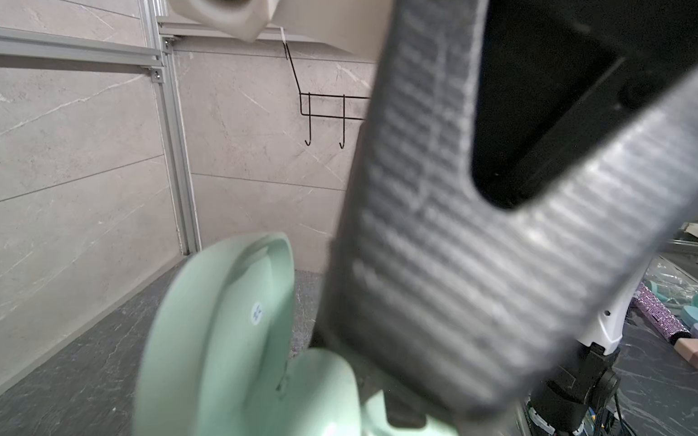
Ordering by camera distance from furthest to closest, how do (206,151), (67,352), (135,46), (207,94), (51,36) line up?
1. (206,151)
2. (207,94)
3. (135,46)
4. (67,352)
5. (51,36)

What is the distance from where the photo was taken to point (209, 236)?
82.5 centimetres

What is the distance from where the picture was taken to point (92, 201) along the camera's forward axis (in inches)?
22.50

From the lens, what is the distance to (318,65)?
0.624m

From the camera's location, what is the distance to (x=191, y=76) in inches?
26.96

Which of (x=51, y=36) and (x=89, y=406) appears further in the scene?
(x=51, y=36)

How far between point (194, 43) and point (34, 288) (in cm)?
50.5

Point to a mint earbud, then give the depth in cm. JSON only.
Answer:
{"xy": [322, 414], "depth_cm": 5.0}

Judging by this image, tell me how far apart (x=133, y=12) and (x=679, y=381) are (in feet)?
3.800

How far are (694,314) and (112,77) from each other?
1.237 metres

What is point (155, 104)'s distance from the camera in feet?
2.249

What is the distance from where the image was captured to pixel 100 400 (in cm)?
43.1

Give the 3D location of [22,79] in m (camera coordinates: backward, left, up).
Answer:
(-0.455, 0.466, 0.184)

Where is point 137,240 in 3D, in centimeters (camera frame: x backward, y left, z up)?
(-67.4, 45.4, -4.6)

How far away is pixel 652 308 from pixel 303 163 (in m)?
0.795

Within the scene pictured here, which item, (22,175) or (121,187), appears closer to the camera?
(22,175)

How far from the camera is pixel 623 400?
1.470 ft

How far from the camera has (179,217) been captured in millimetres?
782
